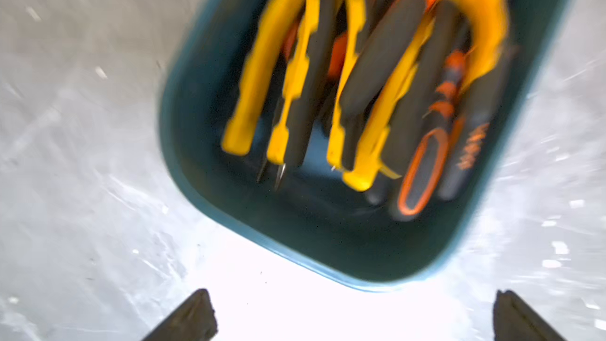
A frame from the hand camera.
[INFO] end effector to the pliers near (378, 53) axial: 9.2 cm
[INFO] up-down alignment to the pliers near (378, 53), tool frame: 5.0 cm up
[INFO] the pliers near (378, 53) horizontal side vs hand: Right
